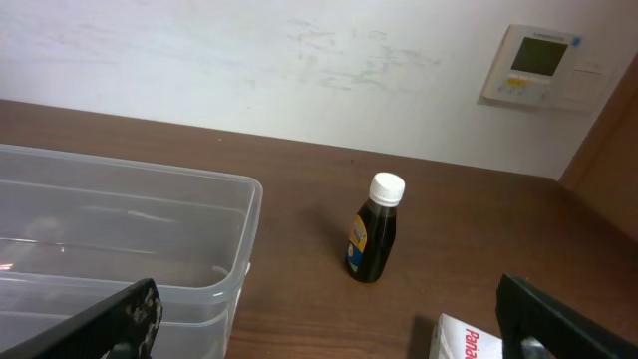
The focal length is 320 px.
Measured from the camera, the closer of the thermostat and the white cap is the white cap.
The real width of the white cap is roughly 29 millimetres.
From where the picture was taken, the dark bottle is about 313 millimetres away.
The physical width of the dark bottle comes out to 41 millimetres.
